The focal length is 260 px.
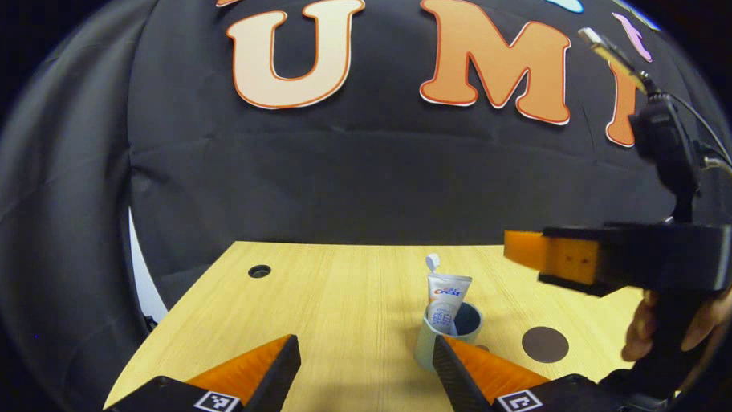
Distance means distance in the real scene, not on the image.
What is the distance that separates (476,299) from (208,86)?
852 millimetres

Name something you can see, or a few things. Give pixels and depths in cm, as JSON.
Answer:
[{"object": "pale wood-grain bench", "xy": [333, 312], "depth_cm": 44.2}, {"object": "small pale-blue round cup", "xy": [429, 344], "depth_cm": 29.3}, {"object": "dark round coaster", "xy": [545, 344], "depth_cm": 30.6}, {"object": "white toothpaste tube", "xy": [446, 302], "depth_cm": 27.9}]

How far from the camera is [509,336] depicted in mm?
348

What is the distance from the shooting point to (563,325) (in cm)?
34.1

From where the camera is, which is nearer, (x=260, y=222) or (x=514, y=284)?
(x=514, y=284)

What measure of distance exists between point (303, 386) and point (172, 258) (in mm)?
572

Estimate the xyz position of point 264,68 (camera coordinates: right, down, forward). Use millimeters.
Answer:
(-231, -369, 485)

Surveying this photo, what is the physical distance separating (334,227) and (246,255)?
26.0cm

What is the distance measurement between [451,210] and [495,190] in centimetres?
13.1

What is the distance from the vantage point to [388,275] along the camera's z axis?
566mm

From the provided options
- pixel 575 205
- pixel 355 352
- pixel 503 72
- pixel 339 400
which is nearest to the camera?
pixel 339 400

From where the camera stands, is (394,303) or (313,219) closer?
(394,303)

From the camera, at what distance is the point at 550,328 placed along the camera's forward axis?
1.120 ft

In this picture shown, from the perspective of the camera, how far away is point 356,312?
445 mm

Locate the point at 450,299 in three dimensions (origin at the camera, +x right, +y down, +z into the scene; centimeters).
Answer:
(10.3, 12.6, 27.7)

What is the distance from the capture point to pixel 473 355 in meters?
0.108

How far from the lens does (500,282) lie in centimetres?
51.1

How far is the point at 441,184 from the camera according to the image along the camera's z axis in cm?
60.0
